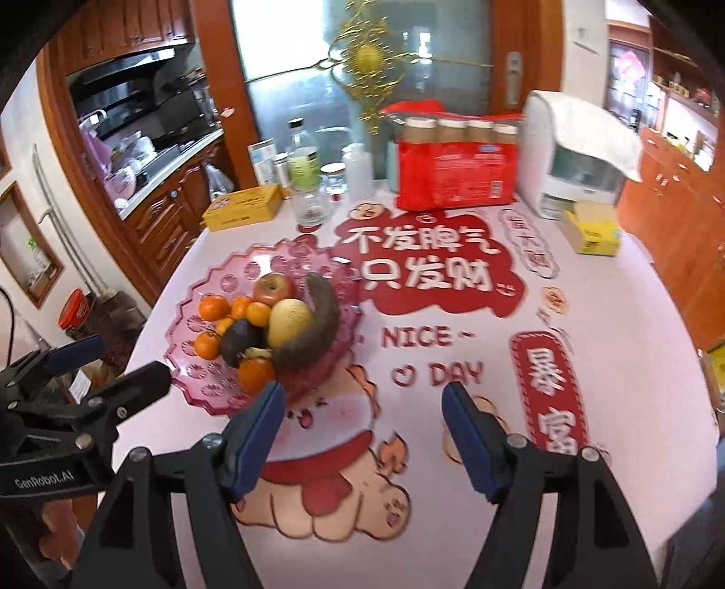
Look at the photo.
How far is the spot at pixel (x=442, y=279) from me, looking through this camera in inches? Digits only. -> 16.7
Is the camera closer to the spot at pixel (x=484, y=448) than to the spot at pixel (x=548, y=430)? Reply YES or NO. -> YES.
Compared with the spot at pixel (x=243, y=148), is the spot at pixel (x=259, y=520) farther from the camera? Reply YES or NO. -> NO.
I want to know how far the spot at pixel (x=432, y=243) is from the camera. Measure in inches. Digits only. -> 18.9
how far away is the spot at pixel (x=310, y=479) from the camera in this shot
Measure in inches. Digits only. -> 10.2
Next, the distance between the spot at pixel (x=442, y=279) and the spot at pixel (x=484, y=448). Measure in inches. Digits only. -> 14.7
